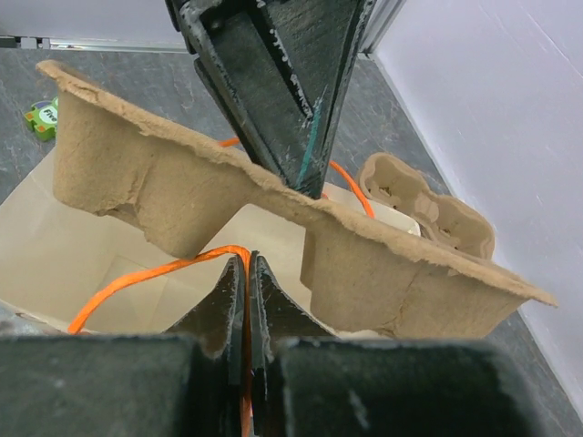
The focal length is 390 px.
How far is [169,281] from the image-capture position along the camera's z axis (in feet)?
1.458

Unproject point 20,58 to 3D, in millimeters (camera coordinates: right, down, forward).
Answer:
(-393, -233, 532)

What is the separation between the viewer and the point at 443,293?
13.9cm

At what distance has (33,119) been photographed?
0.473 metres

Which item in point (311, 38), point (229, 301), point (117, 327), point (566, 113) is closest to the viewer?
point (229, 301)

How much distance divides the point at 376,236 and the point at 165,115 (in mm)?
522

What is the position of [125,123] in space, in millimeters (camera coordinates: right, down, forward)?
(-54, -31, 122)

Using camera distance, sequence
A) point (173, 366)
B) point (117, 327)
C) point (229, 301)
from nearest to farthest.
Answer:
point (173, 366)
point (229, 301)
point (117, 327)

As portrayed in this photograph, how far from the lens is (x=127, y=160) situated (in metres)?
0.131

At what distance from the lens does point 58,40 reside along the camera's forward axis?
59.3 centimetres

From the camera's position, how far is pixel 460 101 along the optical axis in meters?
0.720

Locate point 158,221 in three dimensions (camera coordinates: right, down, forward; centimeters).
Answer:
(-4.9, 0.1, 14.1)

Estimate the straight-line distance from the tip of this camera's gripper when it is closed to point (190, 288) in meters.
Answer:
0.327

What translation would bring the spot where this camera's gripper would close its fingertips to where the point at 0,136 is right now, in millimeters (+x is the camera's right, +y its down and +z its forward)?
(-354, -123, 317)

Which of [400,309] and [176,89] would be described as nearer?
[400,309]

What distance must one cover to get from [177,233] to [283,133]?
0.054 m

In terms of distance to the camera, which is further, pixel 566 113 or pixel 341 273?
pixel 566 113

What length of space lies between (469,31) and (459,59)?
0.045 meters

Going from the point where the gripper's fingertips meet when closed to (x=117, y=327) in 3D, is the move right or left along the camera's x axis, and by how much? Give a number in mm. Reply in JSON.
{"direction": "left", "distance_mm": 164}

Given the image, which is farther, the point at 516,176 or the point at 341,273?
the point at 516,176

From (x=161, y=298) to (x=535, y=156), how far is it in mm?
576

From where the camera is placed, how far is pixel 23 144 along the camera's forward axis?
1.545 feet

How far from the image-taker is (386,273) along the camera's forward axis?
0.139m

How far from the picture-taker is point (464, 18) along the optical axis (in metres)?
0.697

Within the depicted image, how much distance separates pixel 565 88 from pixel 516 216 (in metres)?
0.194

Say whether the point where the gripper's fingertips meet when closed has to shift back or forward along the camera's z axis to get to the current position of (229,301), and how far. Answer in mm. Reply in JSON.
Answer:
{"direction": "back", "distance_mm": 52}

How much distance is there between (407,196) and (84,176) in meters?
0.527
